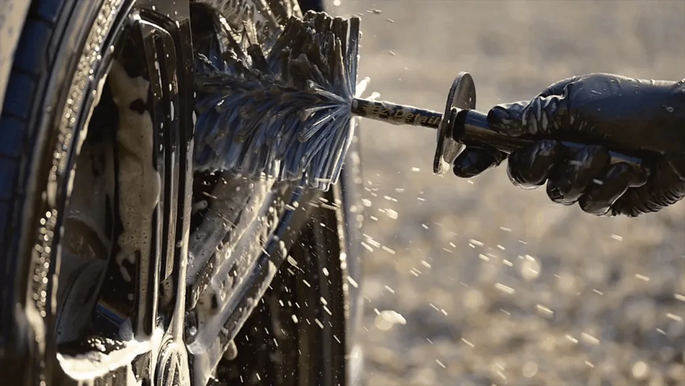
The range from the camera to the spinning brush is 34.0 in.
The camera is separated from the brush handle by 31.9 in.
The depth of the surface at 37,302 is 25.8 in.
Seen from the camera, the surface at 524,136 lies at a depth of 31.6 in.
